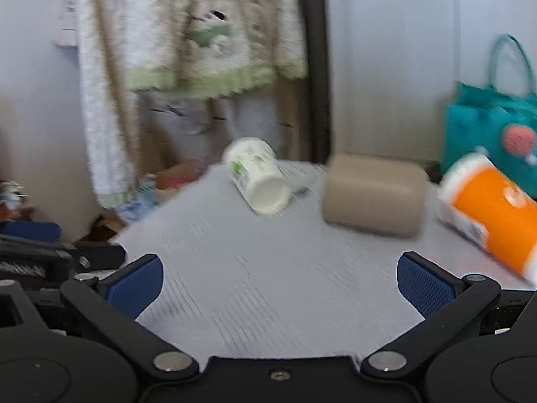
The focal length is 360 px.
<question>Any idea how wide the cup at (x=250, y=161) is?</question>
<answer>Something like 55mm.</answer>
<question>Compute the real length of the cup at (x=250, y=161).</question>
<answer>My estimate is 105mm.</answer>
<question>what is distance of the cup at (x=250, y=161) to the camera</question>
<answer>Maybe 436mm.</answer>
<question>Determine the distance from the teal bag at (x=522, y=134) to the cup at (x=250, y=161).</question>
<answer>I'd say 590mm.</answer>
